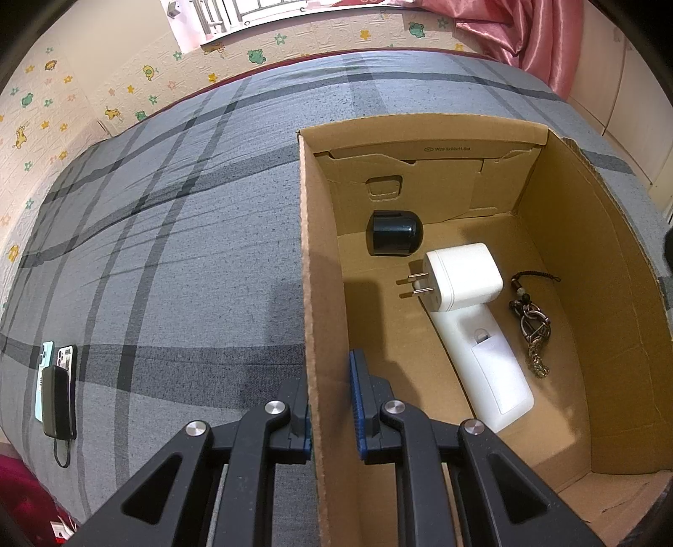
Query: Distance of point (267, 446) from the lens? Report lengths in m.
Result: About 0.064 metres.
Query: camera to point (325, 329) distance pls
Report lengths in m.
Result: Its depth is about 0.099 metres.
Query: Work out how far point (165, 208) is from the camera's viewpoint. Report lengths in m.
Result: Maybe 0.331 metres.
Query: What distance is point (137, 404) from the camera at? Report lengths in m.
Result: It's about 0.190 metres away.
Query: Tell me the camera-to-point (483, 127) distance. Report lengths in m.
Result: It's 0.142 metres away.
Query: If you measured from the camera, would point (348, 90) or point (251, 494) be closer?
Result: Point (251, 494), by the look of it.
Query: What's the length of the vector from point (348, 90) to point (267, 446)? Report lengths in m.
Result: Around 0.573 metres, point to point.
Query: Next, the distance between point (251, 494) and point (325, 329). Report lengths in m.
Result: They're about 0.066 metres apart.
